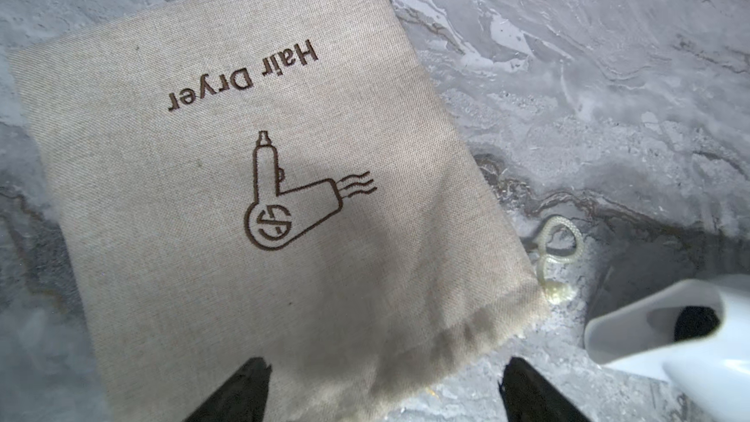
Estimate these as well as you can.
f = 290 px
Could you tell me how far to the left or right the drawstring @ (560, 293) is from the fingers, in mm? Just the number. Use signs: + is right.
+97
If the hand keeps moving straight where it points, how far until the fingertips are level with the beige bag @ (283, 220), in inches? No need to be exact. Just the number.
3
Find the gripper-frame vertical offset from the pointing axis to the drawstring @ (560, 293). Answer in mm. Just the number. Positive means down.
+24
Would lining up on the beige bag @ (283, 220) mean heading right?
No.
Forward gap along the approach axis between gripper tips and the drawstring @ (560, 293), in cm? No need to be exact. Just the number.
7
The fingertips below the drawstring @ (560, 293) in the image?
Yes.
